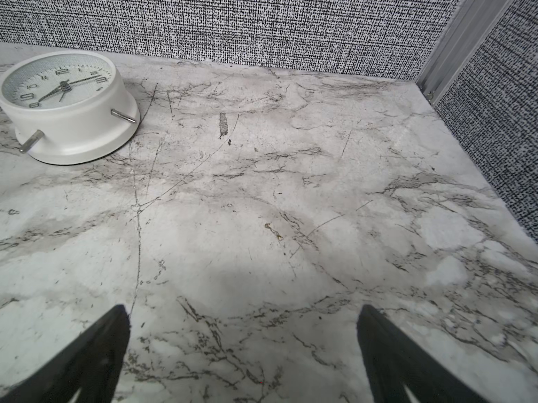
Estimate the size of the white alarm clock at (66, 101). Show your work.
Real span ≈ 12.0 cm
Endpoints: (45, 54), (93, 159)
Apparent span = sqrt((93 - 45)^2 + (159 - 54)^2) = 115 px
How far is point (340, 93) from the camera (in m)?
0.335
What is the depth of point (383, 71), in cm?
40.8
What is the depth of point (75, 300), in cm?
15.6
